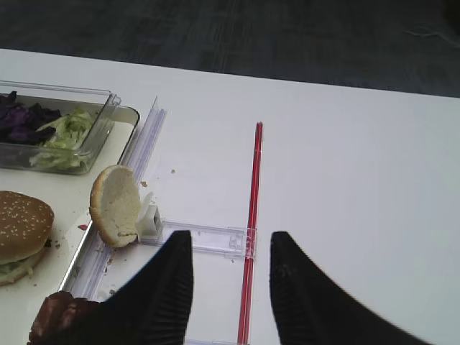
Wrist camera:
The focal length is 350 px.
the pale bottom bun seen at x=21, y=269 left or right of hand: Left
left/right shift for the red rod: 0.003 metres right
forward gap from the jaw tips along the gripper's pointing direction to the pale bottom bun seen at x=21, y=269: 0.201 metres
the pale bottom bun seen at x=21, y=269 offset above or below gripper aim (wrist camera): 0.163 metres down
